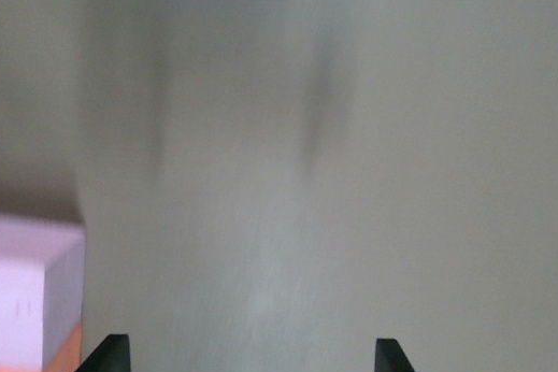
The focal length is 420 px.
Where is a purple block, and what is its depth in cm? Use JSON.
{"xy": [8, 272], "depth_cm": 21.4}
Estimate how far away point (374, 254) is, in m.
0.287
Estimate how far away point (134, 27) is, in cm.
24.3
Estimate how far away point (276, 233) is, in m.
0.278
